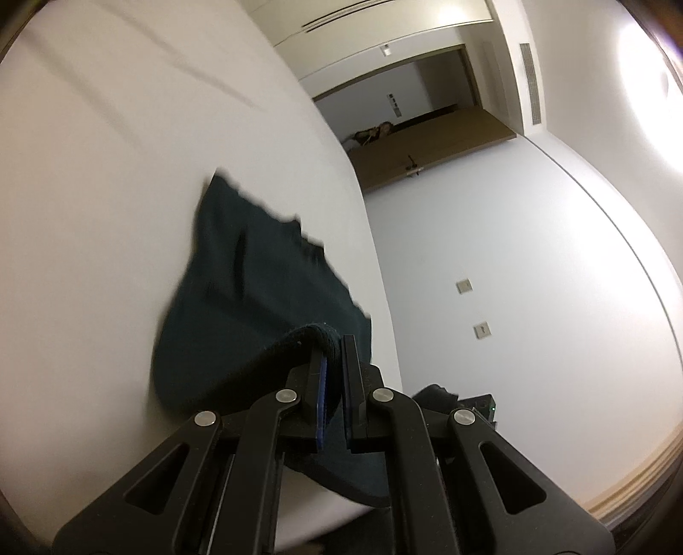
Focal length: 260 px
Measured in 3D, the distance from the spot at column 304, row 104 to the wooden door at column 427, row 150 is 1.79 m.
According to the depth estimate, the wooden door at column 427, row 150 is 2.38 m from the camera.
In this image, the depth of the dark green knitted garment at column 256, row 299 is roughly 0.30 m.
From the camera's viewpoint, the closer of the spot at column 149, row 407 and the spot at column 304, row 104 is the spot at column 149, row 407.
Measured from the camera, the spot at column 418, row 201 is 2.23 m away.
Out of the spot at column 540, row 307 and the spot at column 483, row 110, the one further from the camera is the spot at column 483, row 110.
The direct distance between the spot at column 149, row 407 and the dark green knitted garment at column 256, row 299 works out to 0.18 m.
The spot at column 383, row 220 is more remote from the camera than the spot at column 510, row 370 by 1.09 m.
